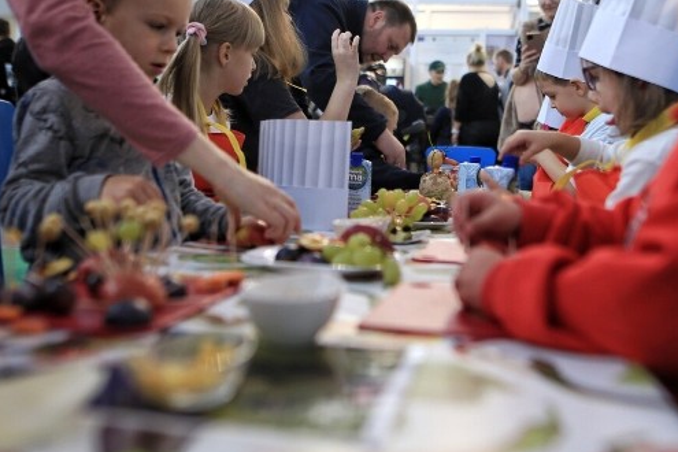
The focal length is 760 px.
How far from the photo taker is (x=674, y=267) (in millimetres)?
610

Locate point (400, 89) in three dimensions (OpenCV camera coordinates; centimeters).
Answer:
(42, -93, 509)

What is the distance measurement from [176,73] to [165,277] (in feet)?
3.90

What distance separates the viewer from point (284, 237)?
1183mm

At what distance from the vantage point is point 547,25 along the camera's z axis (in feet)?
11.6

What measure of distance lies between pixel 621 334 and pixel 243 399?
321 mm

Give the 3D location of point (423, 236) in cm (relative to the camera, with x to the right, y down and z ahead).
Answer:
(17, 2, 153)

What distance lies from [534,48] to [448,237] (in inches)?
82.2

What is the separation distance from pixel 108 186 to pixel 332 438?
72 cm

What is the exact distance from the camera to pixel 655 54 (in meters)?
1.48

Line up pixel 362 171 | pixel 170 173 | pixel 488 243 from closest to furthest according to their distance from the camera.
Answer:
pixel 488 243 → pixel 170 173 → pixel 362 171

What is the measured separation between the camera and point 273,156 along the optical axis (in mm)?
1615

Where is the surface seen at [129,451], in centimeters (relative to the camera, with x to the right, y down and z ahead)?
(-12, 13, 45)

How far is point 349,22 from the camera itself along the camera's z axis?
345 centimetres

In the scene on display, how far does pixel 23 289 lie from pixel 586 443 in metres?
0.56

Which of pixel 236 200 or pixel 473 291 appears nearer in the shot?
pixel 473 291

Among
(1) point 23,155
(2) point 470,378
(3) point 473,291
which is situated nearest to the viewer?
(2) point 470,378

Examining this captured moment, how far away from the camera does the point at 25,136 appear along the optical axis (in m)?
1.33

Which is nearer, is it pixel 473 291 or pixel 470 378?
pixel 470 378

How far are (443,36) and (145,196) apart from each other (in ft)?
26.6

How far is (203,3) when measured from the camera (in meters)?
2.17

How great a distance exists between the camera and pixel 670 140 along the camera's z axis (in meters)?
1.29

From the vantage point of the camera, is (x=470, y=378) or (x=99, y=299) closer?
(x=470, y=378)
